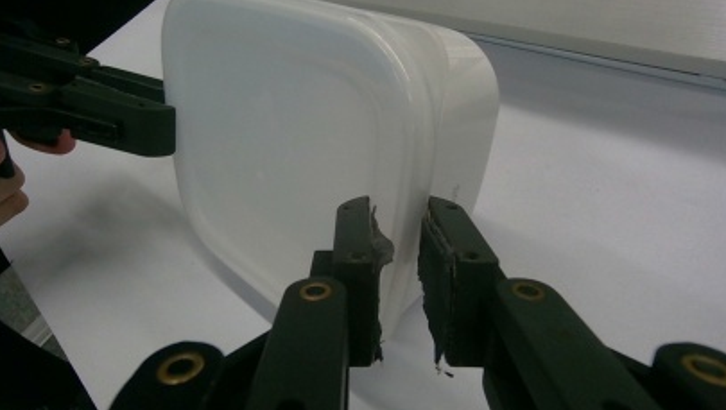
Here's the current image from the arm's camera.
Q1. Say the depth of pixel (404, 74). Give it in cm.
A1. Depth: 8.9 centimetres.

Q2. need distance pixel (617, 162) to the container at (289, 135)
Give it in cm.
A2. Close to 15.7 centimetres.

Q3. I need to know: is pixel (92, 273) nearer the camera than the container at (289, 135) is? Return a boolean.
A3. false

